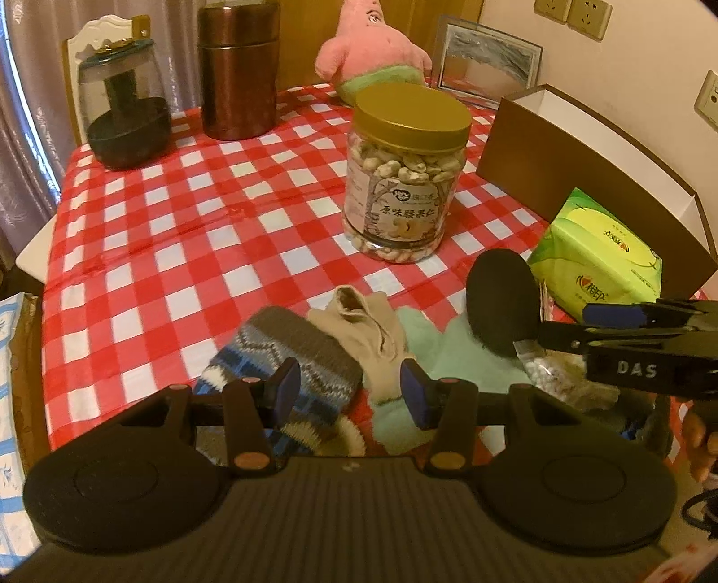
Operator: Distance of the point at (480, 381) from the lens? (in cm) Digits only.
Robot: 20.3
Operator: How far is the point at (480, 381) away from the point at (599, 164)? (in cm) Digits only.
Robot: 28.3
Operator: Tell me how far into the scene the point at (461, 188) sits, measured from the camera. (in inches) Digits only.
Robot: 15.4
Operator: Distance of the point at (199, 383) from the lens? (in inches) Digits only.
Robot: 7.7
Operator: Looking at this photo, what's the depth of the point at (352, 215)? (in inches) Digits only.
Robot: 11.5
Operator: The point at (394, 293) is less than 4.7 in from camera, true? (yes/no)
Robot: no
